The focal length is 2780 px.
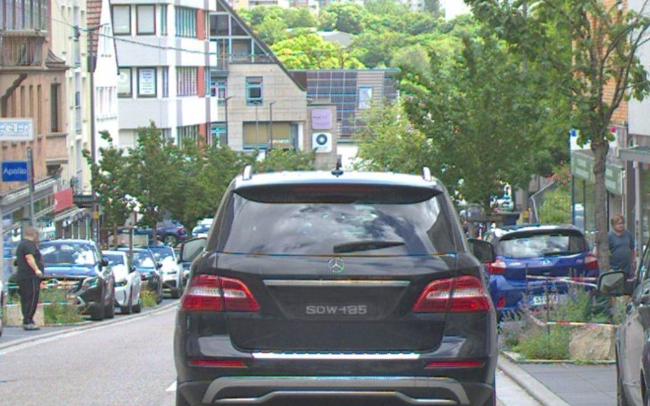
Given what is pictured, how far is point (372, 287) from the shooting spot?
15.5m

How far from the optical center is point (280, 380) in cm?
1557

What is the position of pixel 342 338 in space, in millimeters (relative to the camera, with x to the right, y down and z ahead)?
(98, 751, 15602)

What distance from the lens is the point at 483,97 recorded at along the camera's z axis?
49.1 metres

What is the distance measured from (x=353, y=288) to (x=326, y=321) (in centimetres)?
29

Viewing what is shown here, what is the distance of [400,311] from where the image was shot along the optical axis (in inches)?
618

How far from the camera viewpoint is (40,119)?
73.6 meters

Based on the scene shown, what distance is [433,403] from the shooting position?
51.2 feet

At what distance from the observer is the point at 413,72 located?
166 feet

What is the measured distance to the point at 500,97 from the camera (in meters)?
49.5

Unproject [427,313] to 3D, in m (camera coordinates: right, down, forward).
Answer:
(0.57, 0.62, 15.50)

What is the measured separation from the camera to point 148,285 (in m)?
62.3

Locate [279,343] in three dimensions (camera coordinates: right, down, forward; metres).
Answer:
(-0.25, 0.79, 15.68)
